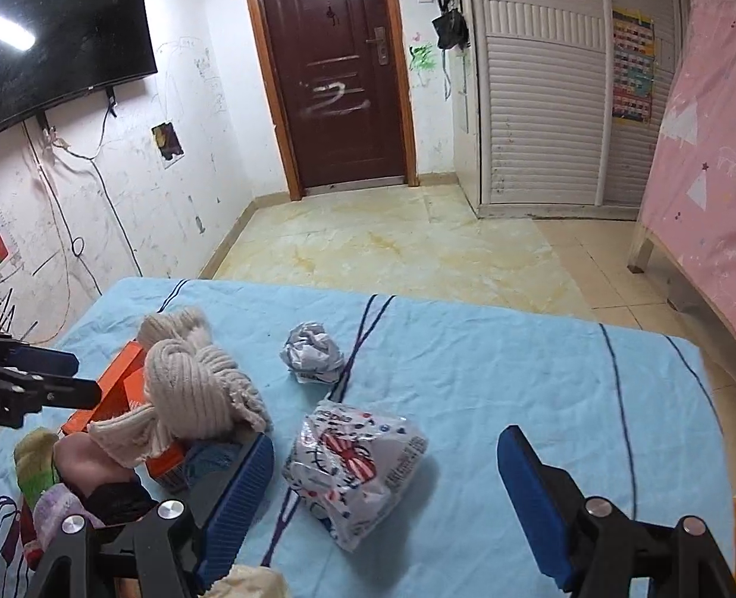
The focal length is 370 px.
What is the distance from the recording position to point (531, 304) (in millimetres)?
1347

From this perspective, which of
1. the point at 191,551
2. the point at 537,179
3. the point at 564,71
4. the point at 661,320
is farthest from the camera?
the point at 537,179

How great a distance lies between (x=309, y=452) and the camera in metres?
0.14

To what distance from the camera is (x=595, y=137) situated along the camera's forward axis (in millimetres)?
1583

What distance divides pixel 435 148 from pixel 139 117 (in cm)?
181.0

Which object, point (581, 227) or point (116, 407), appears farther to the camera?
point (581, 227)

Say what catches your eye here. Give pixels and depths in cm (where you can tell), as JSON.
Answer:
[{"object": "blue sheet", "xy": [529, 366], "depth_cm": 19.8}, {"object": "crumpled plastic bag", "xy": [353, 466], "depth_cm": 13.5}, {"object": "wall-mounted television", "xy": [58, 44]}, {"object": "dark door", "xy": [329, 56], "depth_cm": 195.8}]

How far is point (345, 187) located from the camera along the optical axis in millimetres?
2520

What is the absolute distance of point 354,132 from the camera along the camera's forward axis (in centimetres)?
227.7

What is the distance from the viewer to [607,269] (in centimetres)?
147.3

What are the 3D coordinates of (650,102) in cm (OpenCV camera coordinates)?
(158.8, -121.1, 140.7)

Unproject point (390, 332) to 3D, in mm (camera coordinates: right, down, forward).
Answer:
(14, 22, 237)

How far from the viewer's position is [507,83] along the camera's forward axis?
4.843 feet

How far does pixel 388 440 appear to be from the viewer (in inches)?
5.76

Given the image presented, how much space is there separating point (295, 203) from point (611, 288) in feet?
6.63

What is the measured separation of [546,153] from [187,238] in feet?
6.22

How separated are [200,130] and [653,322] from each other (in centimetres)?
243.4

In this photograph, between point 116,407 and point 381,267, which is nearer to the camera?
point 116,407
